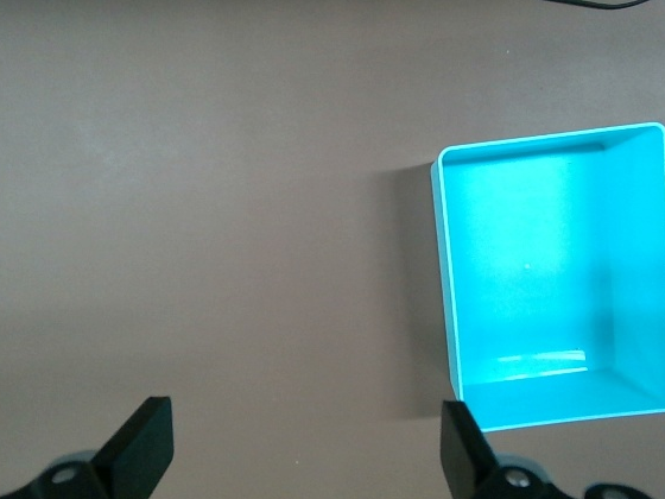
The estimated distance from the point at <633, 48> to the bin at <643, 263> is 27cm.
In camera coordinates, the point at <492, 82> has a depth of 56cm.
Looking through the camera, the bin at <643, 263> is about 54cm away.
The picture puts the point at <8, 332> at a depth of 63cm.
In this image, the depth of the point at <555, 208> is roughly 58cm.
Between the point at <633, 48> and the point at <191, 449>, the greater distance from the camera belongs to the point at <191, 449>.
